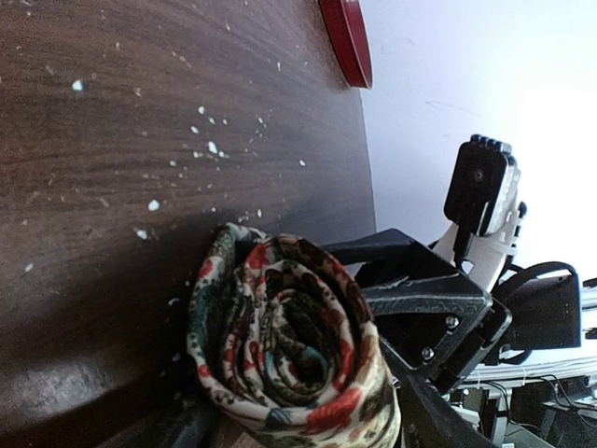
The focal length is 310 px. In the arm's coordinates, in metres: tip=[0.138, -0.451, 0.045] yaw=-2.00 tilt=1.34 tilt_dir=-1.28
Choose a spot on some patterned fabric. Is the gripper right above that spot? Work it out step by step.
Patterned fabric: pixel (283, 343)
Where the gripper would land: (214, 381)
Offset right in the picture ~ -0.011 m, after correcting for the viewing angle (in raw pixels, the point is right of the landing spot)
Offset up in the picture ~ 0.018 m
Picture right, in the arm's axes = (cos(yaw), sin(yaw)) = (cos(-2.00), sin(-2.00)) = (-0.416, -0.909)
Picture up, in the arm's axes = (-sin(yaw), cos(yaw)) = (0.909, -0.416)
Move = offset right * picture right + offset up * picture up = -0.011 * (-0.416, -0.909) + 0.018 * (0.909, -0.416) = (0.021, 0.003) m
Target = tip + move = (0.138, -0.451) + (0.021, 0.003) = (0.159, -0.448) m
Length of the move = sqrt(0.021**2 + 0.003**2) = 0.021 m
Lined up (within 0.02 m)? 0.021 >= 0.02, so no
